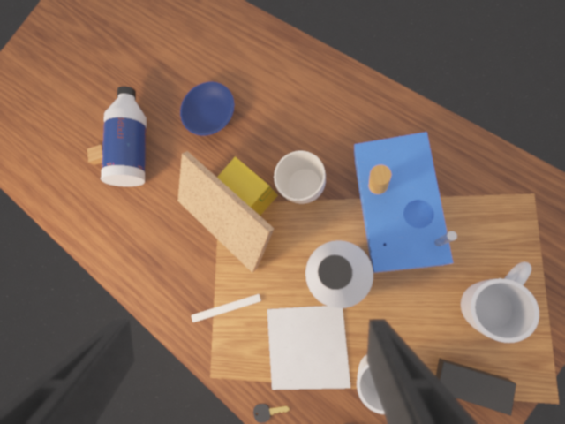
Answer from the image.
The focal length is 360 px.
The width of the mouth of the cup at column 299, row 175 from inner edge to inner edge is 7 centimeters.
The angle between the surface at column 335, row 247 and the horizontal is 64°.
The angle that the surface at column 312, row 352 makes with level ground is 0°.
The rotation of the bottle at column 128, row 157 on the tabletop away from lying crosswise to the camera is 87°.
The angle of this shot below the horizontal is 74°.
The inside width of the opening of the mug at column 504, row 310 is 6 centimeters.
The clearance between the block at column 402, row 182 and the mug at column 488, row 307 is 4 centimeters.
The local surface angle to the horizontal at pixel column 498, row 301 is 0°.
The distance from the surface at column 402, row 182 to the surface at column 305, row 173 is 15 centimeters.
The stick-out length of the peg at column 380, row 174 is 5 centimeters.
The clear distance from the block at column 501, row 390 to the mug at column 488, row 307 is 5 centimeters.
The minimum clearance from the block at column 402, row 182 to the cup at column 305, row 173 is 5 centimeters.
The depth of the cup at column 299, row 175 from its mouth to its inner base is 5 centimeters.
